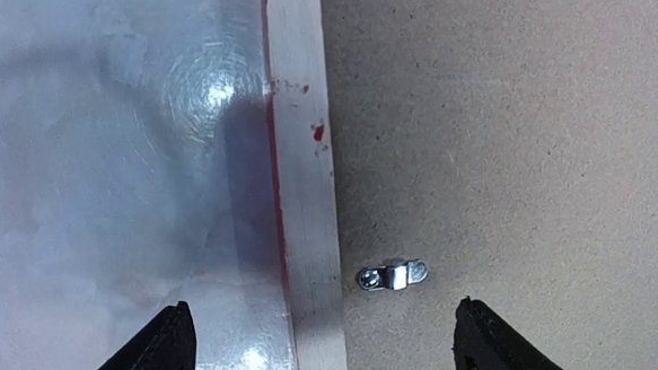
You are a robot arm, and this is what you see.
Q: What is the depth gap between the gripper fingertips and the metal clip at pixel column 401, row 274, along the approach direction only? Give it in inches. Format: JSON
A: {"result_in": 1.0}
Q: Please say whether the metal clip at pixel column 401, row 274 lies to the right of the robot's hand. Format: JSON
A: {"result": true}
